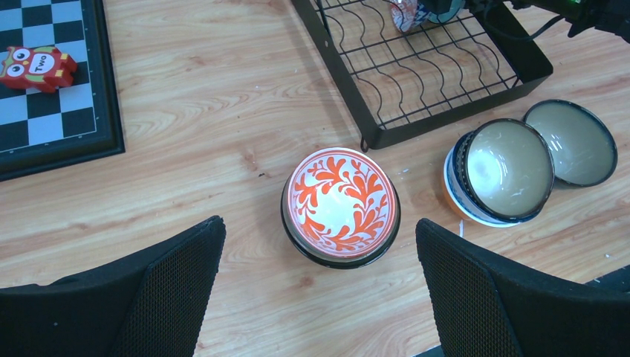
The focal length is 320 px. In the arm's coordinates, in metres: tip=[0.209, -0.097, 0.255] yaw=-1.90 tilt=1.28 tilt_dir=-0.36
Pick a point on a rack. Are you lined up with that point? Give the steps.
Rack: pixel (418, 78)
Spot straight below the gripper: (303, 279)
Error right in the picture: about 0.163 m
Error up in the picture: about 0.292 m
Picture right, in the arm's axes = (cos(yaw), sin(yaw)) = (cos(-1.90), sin(-1.90)) = (-0.323, -0.946)
Picture up, in the arm's axes = (-sin(yaw), cos(yaw)) = (0.946, -0.323)
Move = error right * picture right + error up * picture up = 0.163 * (-0.323, -0.946) + 0.292 * (0.946, -0.323) = (0.224, -0.249) m
New position = tip + move = (0.209, -0.097) + (0.224, -0.249) = (0.433, -0.346) m
Distance to move = sqrt(0.224^2 + (-0.249)^2) = 0.335 m
Lined up (within 0.02 m)? 0.335 >= 0.02, so no
